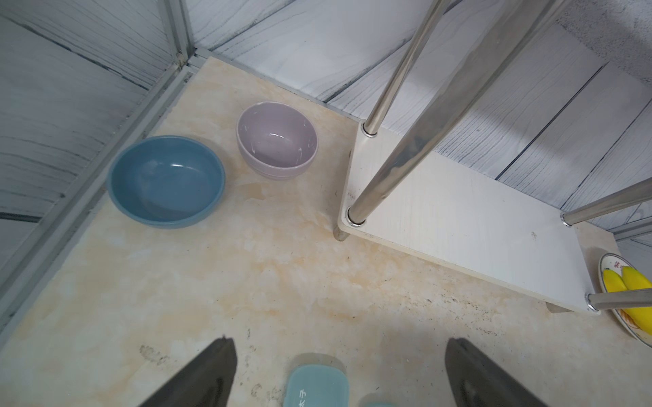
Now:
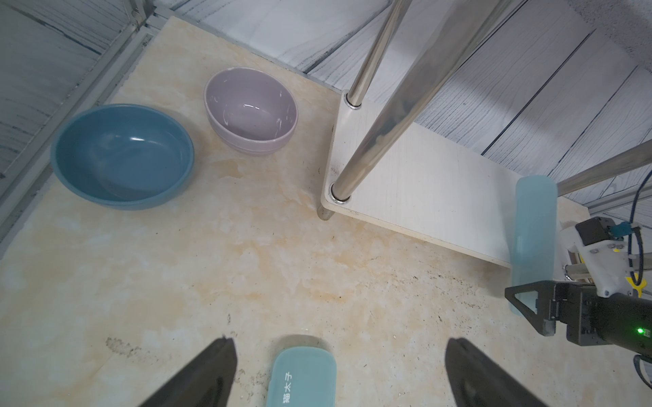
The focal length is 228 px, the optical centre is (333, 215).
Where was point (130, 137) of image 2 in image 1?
[171, 164]
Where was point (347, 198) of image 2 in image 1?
[363, 222]
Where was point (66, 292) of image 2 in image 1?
[109, 301]
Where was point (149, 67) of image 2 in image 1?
[188, 101]
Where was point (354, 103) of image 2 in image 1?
[370, 132]
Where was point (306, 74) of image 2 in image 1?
[325, 104]
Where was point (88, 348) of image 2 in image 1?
[125, 353]
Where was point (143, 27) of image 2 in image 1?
[185, 67]
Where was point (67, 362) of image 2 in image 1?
[107, 365]
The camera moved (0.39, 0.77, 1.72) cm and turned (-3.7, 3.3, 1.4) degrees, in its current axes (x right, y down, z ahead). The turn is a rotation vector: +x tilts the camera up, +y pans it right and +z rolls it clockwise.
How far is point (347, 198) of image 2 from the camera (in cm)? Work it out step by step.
In image 1: (363, 222)
Lens distortion: small
Corrected for the turn = (363, 222) rotated by (3.7, -3.3, -1.4) degrees = (350, 207)
Disparity in y = 207 - 198 = 9 px, too small to triangulate
Depth: about 28.8 cm
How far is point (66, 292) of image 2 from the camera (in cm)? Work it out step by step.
In image 1: (109, 301)
Lens distortion: small
Corrected for the turn = (109, 301) rotated by (3.7, -3.3, -1.4) degrees = (90, 295)
Disparity in x = 90 - 66 = 24 px
Pixels from centre = 90 - 333 = -243 px
Depth = (focal length * move right - pixels from centre * move ahead) / disparity = (228 * 0.39 - (-243) * 1.72) / 24 = (88.92 - (-417.96)) / 24 = 506.88 / 24 = 21.1 cm
